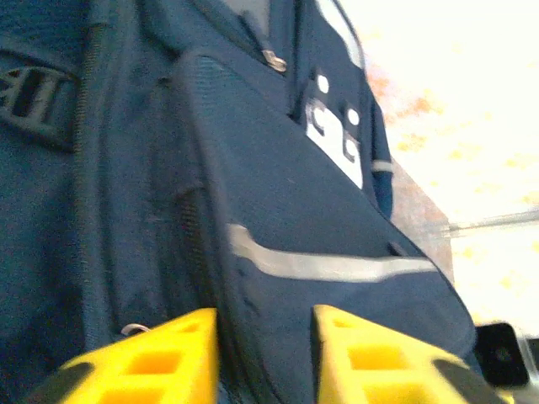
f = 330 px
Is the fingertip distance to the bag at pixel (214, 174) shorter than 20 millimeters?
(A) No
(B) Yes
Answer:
A
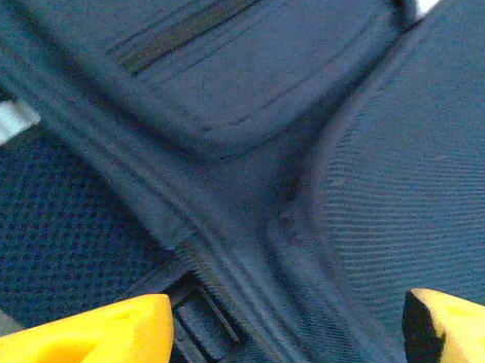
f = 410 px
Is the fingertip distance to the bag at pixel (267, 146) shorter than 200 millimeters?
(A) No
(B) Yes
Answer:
B
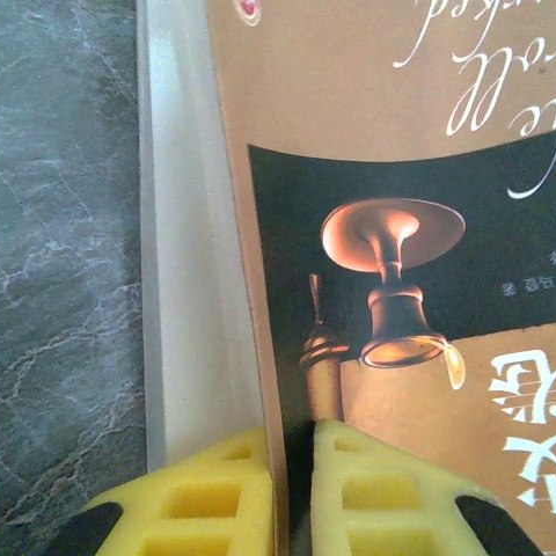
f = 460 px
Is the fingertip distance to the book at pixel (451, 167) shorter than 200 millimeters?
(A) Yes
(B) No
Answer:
A
